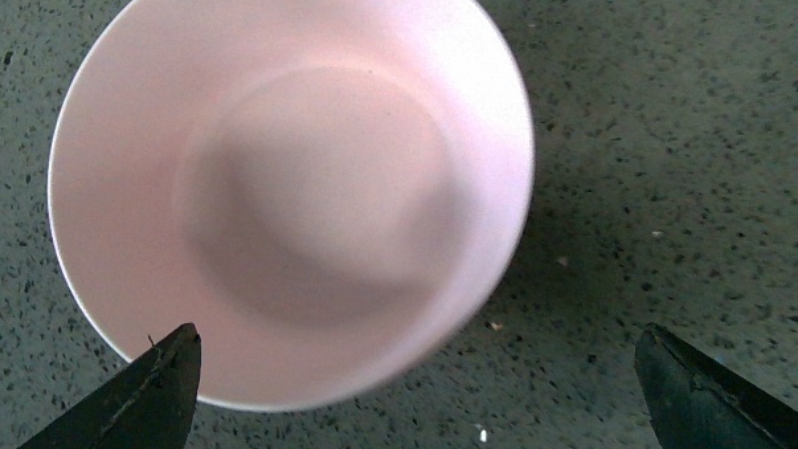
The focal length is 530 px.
How much left-right adjustment before the fingers are lined up with the bowl at column 290, row 167?
(A) left 1.4 inches
(B) right 1.4 inches
A
please estimate depth for the bowl at column 290, row 167
(A) 2.1 inches
(B) 3.8 inches
(C) 6.6 inches
(D) 11.6 inches
C
